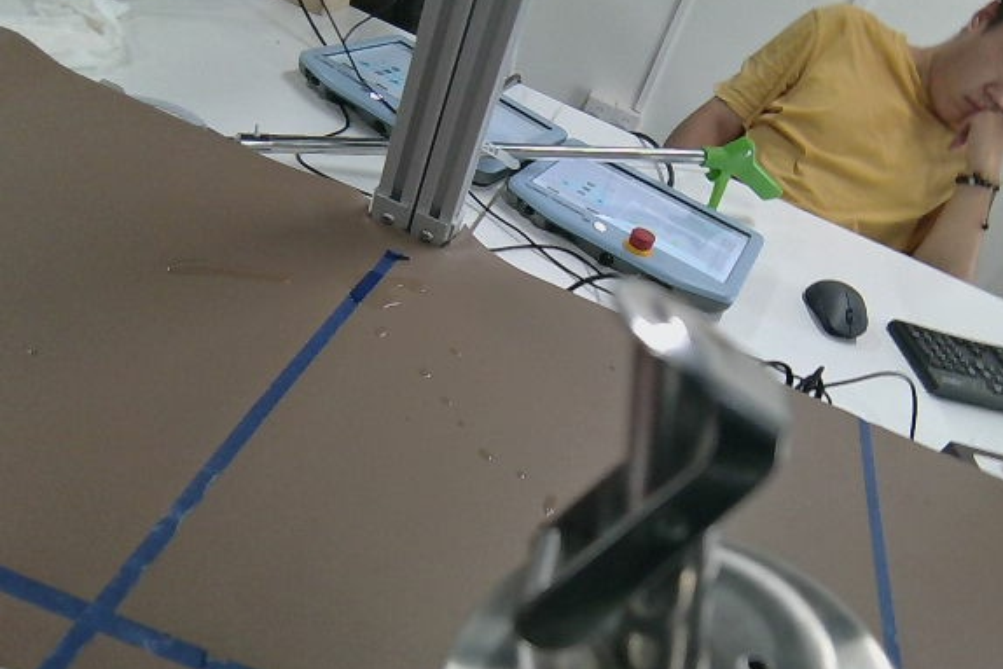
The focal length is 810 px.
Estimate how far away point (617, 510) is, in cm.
15.4
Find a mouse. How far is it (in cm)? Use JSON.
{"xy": [836, 304], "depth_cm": 101.1}
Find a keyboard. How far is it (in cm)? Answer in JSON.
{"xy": [968, 371], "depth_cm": 101.9}
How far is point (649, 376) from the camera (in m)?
0.148
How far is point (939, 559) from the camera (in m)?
0.574
